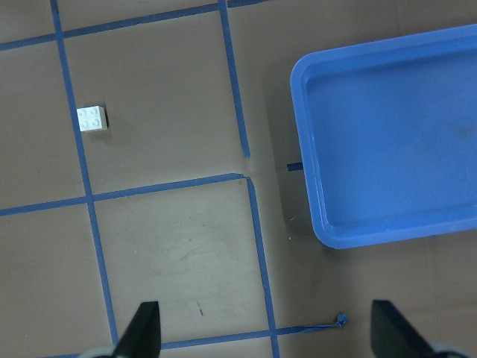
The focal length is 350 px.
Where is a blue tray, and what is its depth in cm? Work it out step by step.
Pixel: (386, 107)
Edge pixels: (381, 41), (412, 237)
Size in the image = sqrt((412 - 381)^2 + (237 - 41)^2) = 198 px
Actual size: about 26.5 cm
Distance = focal length * actual size / size in the image = 350 * 26.5 / 198 = 46.8 cm
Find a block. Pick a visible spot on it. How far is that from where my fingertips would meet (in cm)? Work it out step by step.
Where the fingertips would meet: at (267, 304), depth: about 16.0 cm
Block: at (92, 117), depth: about 49.4 cm
Ahead = object depth - fingertip depth = 49.4 - 16.0 = 33.4 cm
Right of the fingertips: about -22.4 cm
Down from the fingertips: about -14.7 cm
Straight-line distance = sqrt(ahead^2 + right^2 + down^2) = sqrt(33.4^2 + (-22.4)^2 + (-14.7)^2) = 42.8 cm
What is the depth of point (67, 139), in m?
0.52
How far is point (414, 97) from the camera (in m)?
0.48
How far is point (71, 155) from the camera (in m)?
0.52
